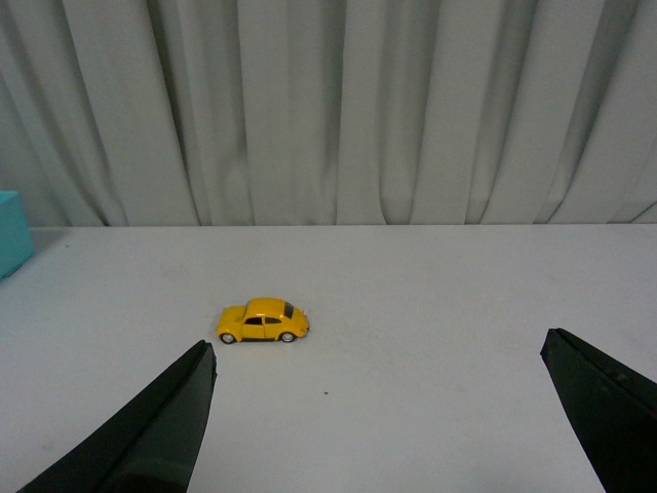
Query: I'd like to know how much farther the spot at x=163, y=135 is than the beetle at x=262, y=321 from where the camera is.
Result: 15.5 cm
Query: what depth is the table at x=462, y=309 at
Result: 48.3 cm
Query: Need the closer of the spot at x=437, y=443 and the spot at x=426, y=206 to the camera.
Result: The spot at x=437, y=443
